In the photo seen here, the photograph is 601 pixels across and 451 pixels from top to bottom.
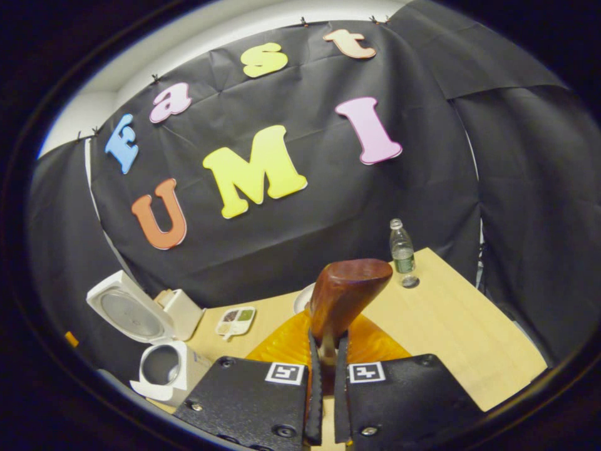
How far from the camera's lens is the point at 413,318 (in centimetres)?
38.4

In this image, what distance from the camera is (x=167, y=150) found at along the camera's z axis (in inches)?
27.12

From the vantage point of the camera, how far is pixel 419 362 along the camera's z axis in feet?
0.175

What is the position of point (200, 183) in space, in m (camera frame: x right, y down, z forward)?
(-0.416, -0.192, 0.741)

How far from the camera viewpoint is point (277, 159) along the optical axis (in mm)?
727

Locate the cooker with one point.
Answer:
(163, 369)

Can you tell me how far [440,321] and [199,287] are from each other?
938 mm

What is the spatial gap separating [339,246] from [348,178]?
29.3 centimetres

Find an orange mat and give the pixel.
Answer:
[292,344]

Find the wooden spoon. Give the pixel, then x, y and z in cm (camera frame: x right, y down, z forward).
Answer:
(345,295), at (1.8, 3.3, 7.7)

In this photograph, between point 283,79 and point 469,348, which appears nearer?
point 469,348

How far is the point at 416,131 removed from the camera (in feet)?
2.118

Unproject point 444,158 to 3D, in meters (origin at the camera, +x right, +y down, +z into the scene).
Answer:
(0.593, -0.328, 0.648)

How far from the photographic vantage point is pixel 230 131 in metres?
0.704

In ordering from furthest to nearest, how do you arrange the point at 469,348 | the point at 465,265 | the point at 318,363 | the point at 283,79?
the point at 465,265
the point at 283,79
the point at 469,348
the point at 318,363

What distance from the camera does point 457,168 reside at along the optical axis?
2.117 feet

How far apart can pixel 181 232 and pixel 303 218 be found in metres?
0.532

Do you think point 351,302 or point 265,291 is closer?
point 351,302

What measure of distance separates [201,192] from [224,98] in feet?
1.582

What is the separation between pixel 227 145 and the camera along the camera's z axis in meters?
0.717

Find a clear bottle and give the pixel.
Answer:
[403, 253]
